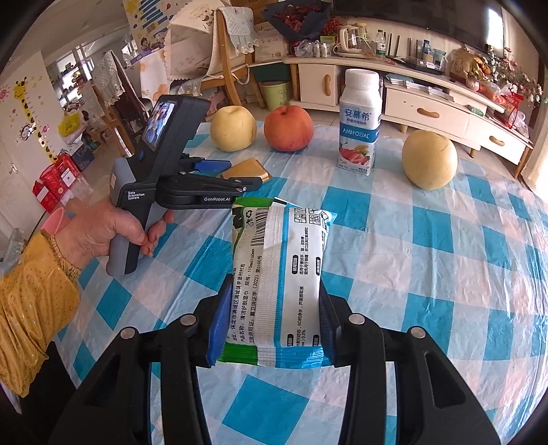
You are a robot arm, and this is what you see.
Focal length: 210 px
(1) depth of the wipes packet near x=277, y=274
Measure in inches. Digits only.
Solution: 4.3
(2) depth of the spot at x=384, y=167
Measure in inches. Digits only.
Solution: 10.4
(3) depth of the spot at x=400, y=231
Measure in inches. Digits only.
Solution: 7.9
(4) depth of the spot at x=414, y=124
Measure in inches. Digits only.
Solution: 38.0
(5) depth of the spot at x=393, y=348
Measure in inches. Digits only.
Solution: 2.4
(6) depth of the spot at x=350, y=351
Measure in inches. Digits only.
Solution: 2.5
